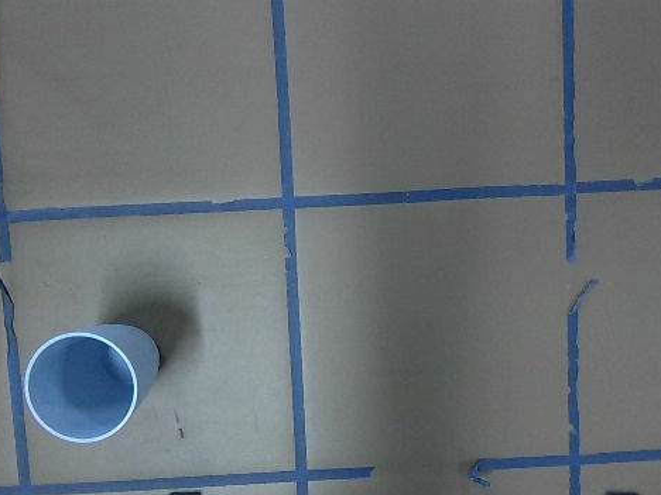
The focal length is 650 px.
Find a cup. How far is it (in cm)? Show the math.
Position in the image: (86, 380)
Opposite edges: (50, 431), (124, 326)
Size in pixels = sqrt((124 - 50)^2 + (431 - 326)^2) = 128 px
Actual size: about 9.6 cm
Depth = focal length * actual size / size in pixels = 650 * 9.6 / 128 = 48.8 cm
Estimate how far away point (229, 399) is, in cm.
56.9
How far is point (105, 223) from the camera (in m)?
0.553
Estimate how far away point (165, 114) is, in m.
0.546
